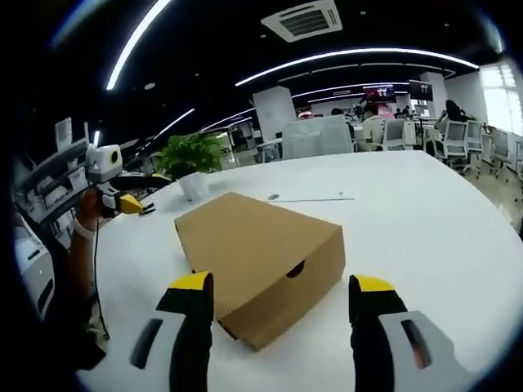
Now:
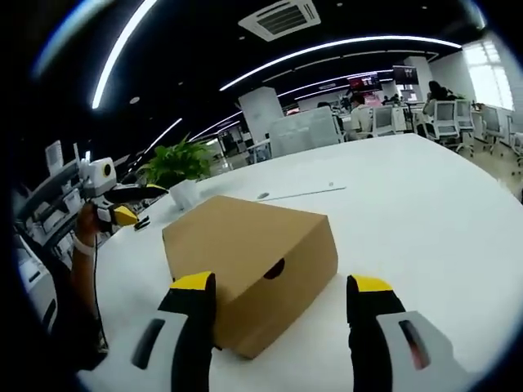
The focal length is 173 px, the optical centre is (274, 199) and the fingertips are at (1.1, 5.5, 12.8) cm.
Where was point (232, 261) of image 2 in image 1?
[247, 261]
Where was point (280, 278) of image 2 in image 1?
[297, 278]
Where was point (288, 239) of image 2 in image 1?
[304, 247]
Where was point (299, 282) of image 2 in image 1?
[310, 284]
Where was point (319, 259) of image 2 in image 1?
[329, 265]
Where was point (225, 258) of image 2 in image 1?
[241, 256]
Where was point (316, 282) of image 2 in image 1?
[323, 285]
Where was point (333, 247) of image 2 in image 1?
[343, 255]
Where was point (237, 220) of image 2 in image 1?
[254, 220]
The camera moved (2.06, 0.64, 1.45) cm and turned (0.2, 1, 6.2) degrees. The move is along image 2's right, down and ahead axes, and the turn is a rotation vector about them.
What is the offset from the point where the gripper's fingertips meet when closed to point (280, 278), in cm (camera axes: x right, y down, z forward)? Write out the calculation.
Same point in image 1: (297, 278)
Lens distortion: too large to triangulate
Depth by eye ≈ 12.9 cm
Right of the camera ≈ 0.5 cm
Down from the camera ≈ 6.4 cm
From the fingertips = (right, down, depth) − fingertips = (0.5, 6.4, 12.9) − (1.1, 5.5, 12.8) = (-0.6, 0.9, 0.1) cm
Would closing now pinch that exact spot? yes
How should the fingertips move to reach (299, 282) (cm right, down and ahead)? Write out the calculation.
Same point in image 1: (310, 284)
Lens distortion: too large to triangulate
Depth by eye ≈ 14.4 cm
Right of the camera ≈ 2.3 cm
Down from the camera ≈ 7.7 cm
From the fingertips = (right, down, depth) − fingertips = (2.3, 7.7, 14.4) − (1.1, 5.5, 12.8) = (1.2, 2.2, 1.6) cm
Would closing now pinch that exact spot? no
